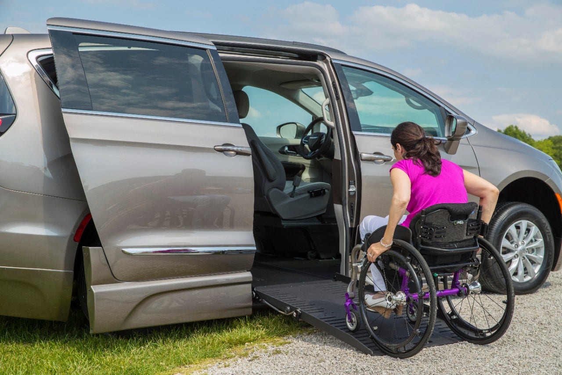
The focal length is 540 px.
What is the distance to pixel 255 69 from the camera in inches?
157

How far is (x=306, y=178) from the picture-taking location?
520cm

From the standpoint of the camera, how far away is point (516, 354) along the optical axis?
3.10 metres

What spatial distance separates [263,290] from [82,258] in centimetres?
115

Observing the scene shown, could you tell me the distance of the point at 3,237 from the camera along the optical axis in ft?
9.13

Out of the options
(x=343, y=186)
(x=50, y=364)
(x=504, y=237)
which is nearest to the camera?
(x=50, y=364)

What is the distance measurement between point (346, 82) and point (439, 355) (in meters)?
1.93

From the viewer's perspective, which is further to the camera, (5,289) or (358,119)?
(358,119)

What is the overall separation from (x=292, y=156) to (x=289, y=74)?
3.04ft

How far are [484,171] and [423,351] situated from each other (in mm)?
1751

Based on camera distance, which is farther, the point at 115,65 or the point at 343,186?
the point at 343,186

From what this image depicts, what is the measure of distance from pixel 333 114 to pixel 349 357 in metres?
1.66

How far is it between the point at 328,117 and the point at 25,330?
118 inches

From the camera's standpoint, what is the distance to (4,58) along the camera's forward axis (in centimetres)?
285

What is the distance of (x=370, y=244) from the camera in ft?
9.98

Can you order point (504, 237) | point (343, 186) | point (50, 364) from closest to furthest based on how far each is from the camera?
point (50, 364), point (343, 186), point (504, 237)

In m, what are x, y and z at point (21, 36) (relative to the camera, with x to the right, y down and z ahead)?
(-1.43, -0.83, 2.99)

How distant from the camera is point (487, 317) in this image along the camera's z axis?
3.89m

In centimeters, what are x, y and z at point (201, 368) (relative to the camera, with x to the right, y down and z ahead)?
(-43, 97, 291)

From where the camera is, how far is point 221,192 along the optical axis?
3.18 metres

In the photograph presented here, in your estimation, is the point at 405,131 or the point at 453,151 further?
the point at 453,151

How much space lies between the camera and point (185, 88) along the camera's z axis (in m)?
3.25

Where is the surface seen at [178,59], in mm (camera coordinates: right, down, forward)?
(-622, -778, 3277)
